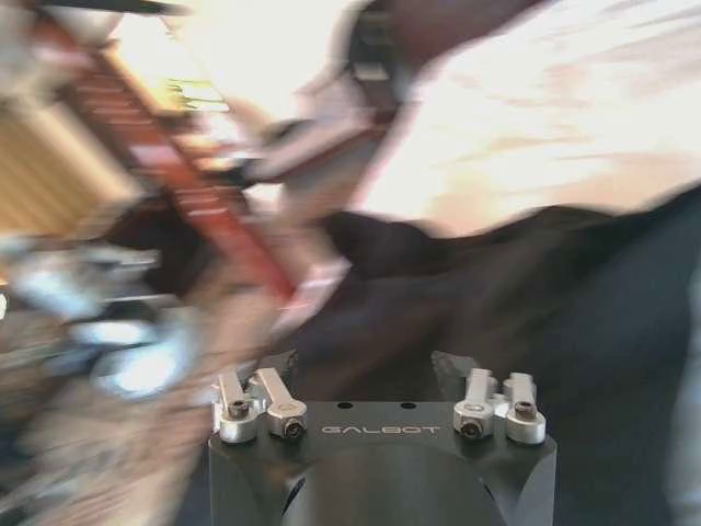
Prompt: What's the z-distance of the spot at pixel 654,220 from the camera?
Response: 17.5 in

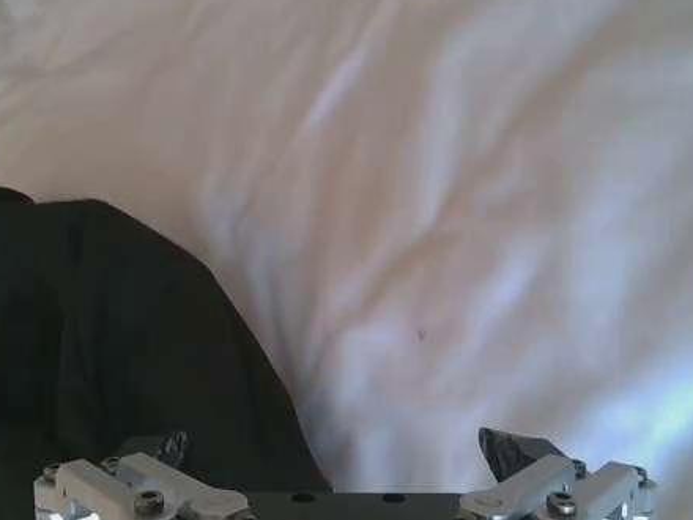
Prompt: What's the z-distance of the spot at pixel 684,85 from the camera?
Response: 9.6 in

